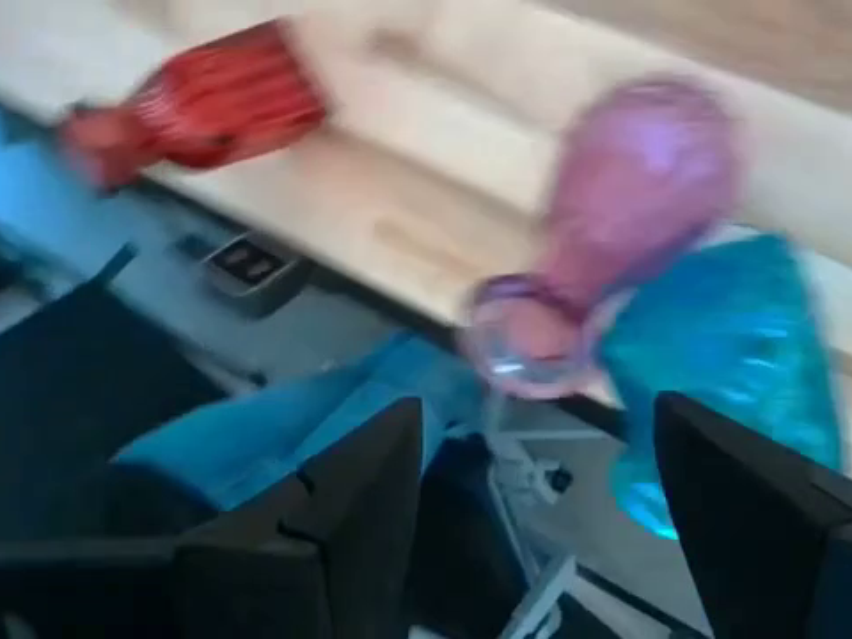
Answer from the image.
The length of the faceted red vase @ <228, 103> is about twelve centimetres.
